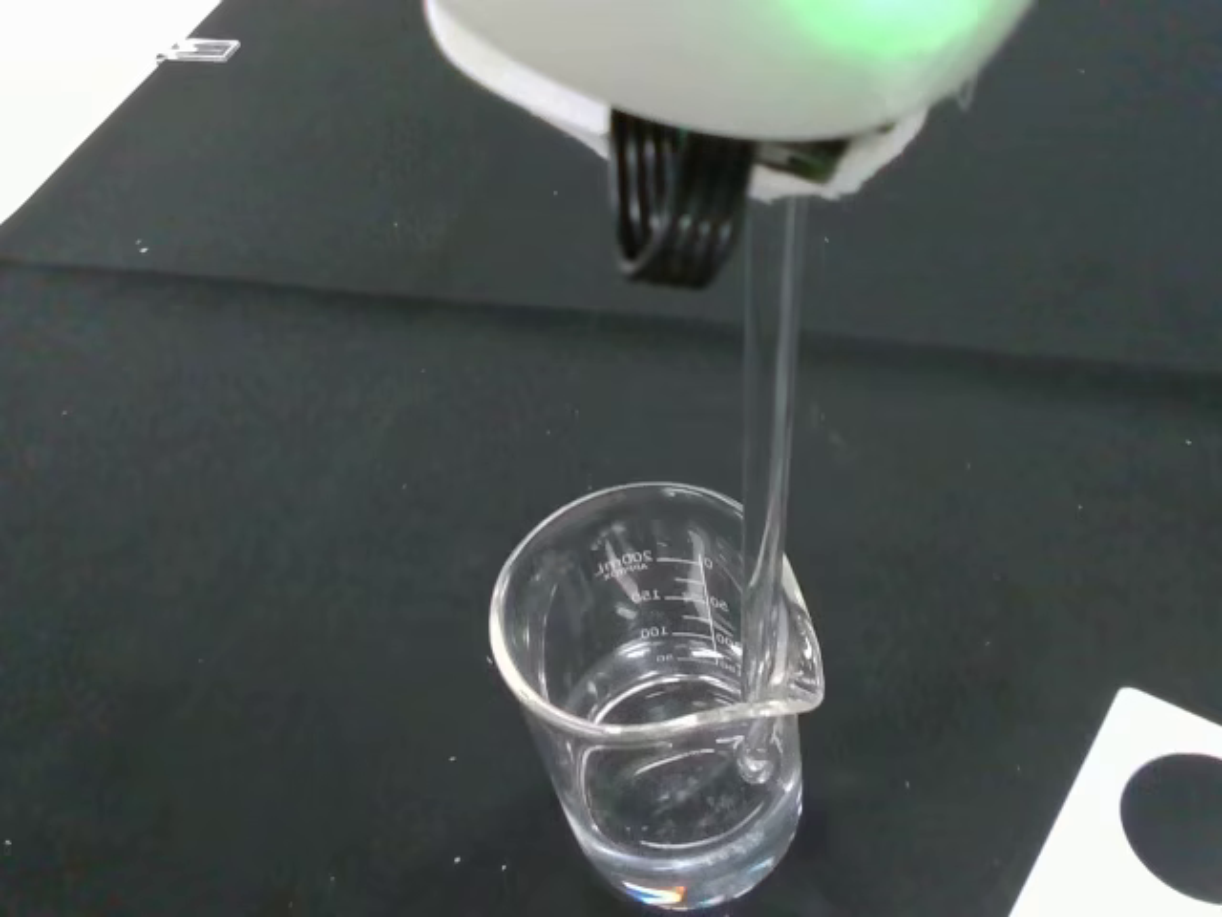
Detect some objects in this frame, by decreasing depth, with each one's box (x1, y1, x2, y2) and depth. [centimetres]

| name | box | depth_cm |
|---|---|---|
| white sheet | [0, 0, 220, 224] | 66.5 |
| clear plastic piece | [157, 38, 241, 63] | 65.7 |
| clear glass beaker | [491, 483, 823, 909] | 30.8 |
| white sheet | [1010, 688, 1222, 917] | 30.0 |

